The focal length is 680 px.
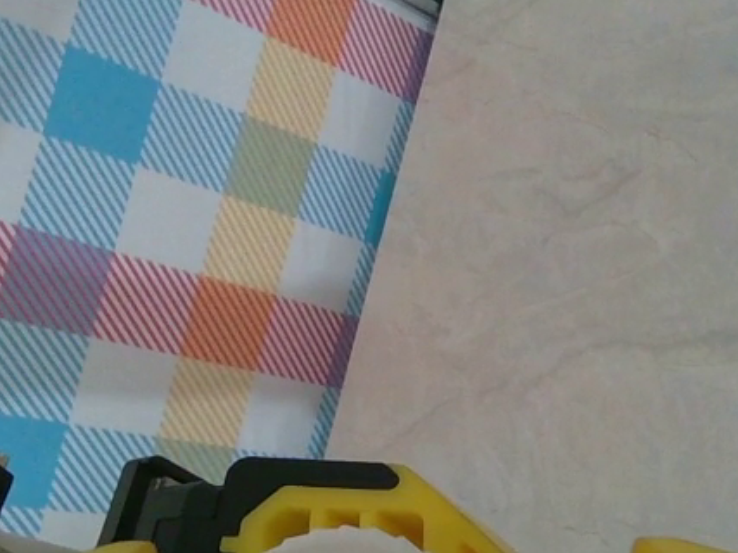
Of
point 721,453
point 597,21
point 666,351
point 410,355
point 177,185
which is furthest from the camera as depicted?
point 177,185

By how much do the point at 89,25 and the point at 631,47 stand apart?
48.3 centimetres

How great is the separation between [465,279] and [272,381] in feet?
0.916

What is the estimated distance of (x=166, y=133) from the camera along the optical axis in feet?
2.260

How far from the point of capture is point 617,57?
0.498 metres

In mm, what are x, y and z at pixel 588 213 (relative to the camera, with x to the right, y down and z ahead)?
(155, -44, 481)

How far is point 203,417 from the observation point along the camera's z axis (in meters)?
0.717

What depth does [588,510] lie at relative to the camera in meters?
0.409

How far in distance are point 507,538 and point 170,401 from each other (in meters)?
0.391

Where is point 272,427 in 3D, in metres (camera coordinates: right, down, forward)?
(-0.109, 0.170, 0.756)

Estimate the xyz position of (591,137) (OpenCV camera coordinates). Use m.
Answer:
(0.162, -0.101, 0.498)

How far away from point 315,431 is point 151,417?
7.39 inches

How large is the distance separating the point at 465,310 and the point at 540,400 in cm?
12.4

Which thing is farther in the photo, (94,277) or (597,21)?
(94,277)

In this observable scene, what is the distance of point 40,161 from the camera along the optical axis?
63.6cm

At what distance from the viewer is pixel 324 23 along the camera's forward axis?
0.764m

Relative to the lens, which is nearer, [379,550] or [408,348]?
[379,550]

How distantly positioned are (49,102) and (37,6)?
0.279ft

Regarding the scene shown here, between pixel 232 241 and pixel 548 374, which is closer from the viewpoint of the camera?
pixel 548 374

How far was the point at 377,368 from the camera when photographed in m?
0.668

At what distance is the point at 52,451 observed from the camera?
649 millimetres

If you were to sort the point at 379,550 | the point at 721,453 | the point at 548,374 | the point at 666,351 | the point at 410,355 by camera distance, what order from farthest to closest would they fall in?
the point at 410,355
the point at 548,374
the point at 666,351
the point at 721,453
the point at 379,550

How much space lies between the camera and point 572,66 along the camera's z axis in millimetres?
539
